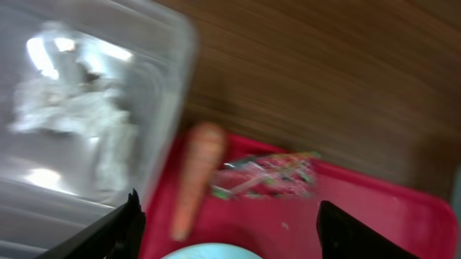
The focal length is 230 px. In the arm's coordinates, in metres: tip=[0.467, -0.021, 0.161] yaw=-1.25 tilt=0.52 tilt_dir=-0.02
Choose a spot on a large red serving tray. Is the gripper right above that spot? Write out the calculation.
Large red serving tray: at (268, 226)
Going straight down, the gripper lands at: (203, 169)
Offset right in the picture ≈ 0.080 m
Offset up in the picture ≈ -0.074 m
Picture right, in the arm's axes = (cos(yaw), sin(yaw)) = (cos(-1.25), sin(-1.25)) = (0.315, -0.949)
Picture up, in the arm's axes = (-sin(yaw), cos(yaw)) = (0.949, 0.315)
Move = offset right × picture right + offset up × picture up = 0.080 × (0.315, -0.949) + (-0.074) × (0.949, 0.315) = (-0.045, -0.099) m
New position = tip + move = (0.467, -0.021) + (-0.045, -0.099) = (0.422, -0.120) m
Length of the move = √((-0.045)² + (-0.099)²) = 0.109 m
Lined up (within 0.02 m)? 0.109 ≥ 0.02, so no
